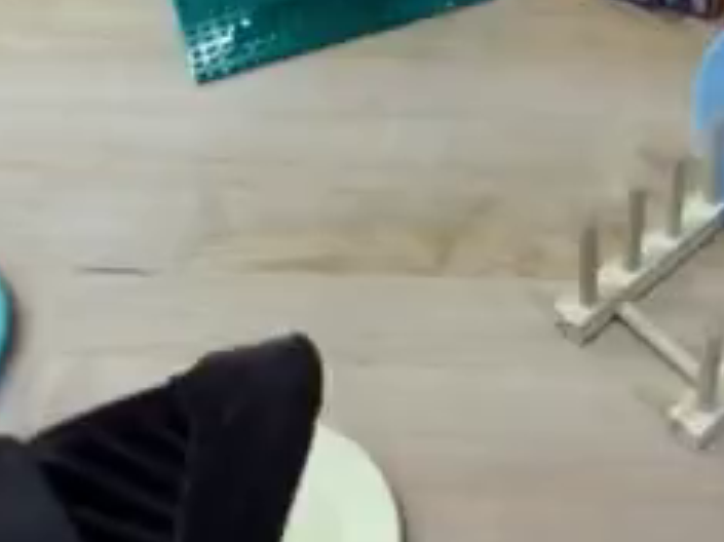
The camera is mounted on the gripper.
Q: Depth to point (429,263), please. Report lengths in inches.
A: 19.9 in
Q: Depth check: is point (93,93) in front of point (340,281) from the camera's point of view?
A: no
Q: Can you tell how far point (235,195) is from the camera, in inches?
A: 21.6 in
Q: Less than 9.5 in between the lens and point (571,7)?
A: no
